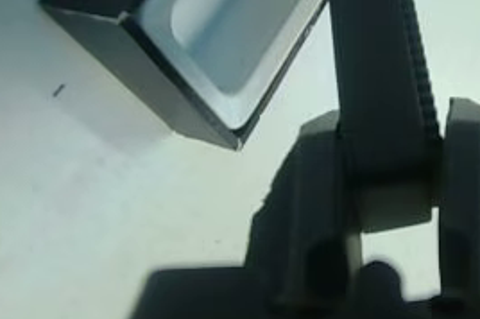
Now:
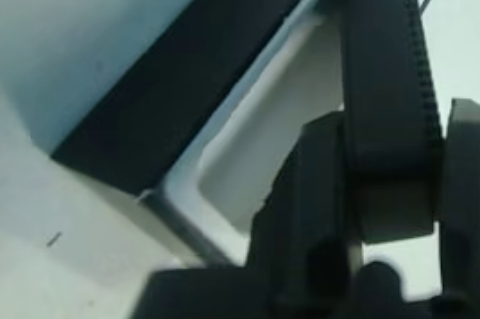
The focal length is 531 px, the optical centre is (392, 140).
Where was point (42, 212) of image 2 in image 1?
[43, 61]
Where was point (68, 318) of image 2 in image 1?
[81, 173]
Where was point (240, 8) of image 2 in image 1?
out of view
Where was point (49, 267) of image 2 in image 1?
[57, 119]
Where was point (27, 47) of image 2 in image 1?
out of view
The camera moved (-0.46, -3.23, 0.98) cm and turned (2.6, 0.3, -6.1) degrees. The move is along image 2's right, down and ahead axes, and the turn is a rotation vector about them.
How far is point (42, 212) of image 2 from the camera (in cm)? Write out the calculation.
Same point in image 1: (43, 61)
Lens distortion: small
Corrected for the turn = (43, 61) rotated by (-2.6, -0.3, 6.1) degrees = (51, 49)
Disparity in y = 49 - 212 = -163 px
Pixels from centre = 49 - 140 = -91 px
Depth = (focal length × move down - pixels from centre × move ahead) / disparity = (531 × (-3.23) - (-91) × 0.98) / (-163) = (-1715.13 - (-89.18)) / (-163) = -1625.95 / (-163) = 10.0 cm
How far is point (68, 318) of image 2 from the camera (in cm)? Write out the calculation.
Same point in image 1: (81, 173)
Lens distortion: small
Corrected for the turn = (81, 173) rotated by (-2.6, -0.3, 6.1) degrees = (73, 164)
Disparity in y = 164 - 318 = -154 px
Pixels from centre = 164 - 140 = 24 px
Depth = (focal length × move down - pixels from centre × move ahead) / disparity = (531 × (-3.23) - 24 × 0.98) / (-154) = (-1715.13 - 23.52) / (-154) = -1738.65 / (-154) = 11.3 cm
